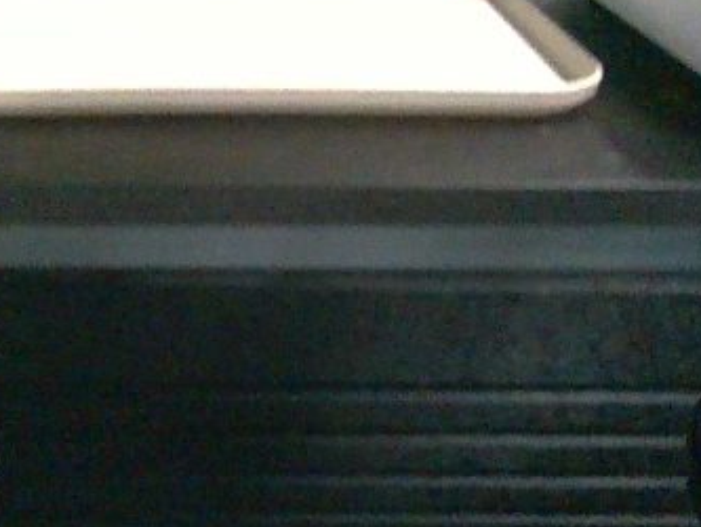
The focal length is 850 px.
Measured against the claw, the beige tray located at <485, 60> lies right.
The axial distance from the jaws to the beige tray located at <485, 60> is 12.5 in.
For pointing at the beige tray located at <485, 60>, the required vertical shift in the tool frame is down.
